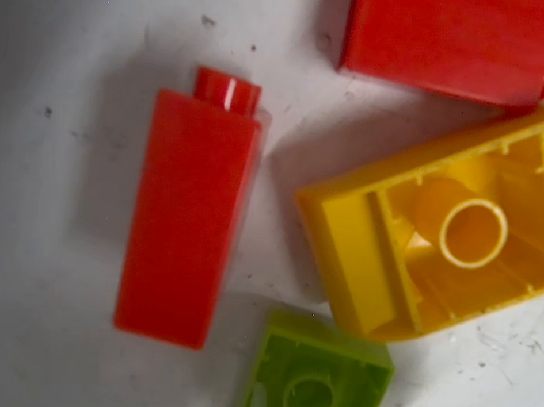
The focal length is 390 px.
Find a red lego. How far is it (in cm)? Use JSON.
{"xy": [202, 142], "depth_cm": 5.8}
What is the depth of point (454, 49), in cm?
7.1
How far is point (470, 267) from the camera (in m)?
0.08
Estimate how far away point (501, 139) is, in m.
0.07
